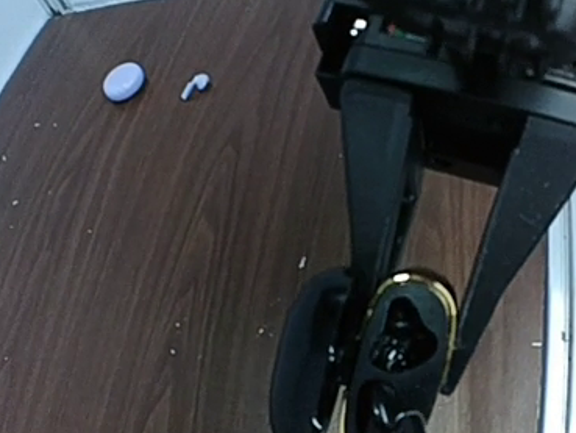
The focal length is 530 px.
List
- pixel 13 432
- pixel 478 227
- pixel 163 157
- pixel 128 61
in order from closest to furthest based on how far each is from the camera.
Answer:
pixel 478 227, pixel 13 432, pixel 163 157, pixel 128 61

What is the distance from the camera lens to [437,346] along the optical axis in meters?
0.12

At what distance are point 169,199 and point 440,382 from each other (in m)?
0.39

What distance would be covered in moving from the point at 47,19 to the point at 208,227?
57.8cm

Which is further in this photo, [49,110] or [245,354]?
[49,110]

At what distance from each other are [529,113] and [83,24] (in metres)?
0.73

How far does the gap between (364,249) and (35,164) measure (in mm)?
543

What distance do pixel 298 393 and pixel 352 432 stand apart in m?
0.02

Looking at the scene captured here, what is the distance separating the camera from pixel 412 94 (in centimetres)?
13.3

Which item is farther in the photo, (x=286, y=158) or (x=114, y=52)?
(x=114, y=52)

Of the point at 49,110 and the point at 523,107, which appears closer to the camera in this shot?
the point at 523,107

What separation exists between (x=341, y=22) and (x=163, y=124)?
1.357 ft

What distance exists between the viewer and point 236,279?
41.6cm

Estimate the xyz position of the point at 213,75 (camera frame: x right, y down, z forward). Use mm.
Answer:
(-83, -149, 548)

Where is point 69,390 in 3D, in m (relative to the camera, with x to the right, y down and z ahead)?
(-0.192, 0.144, 0.412)

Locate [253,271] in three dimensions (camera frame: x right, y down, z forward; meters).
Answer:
(-0.027, 0.043, 0.414)

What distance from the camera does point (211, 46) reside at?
576 millimetres

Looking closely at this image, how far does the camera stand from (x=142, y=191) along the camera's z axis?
49.3 cm

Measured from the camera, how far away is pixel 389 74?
0.13 meters

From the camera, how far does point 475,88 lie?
0.12 metres

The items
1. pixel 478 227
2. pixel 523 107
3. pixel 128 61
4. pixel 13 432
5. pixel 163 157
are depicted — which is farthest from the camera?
pixel 128 61

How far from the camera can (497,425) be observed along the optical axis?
0.991ft

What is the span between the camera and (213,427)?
14.21 inches
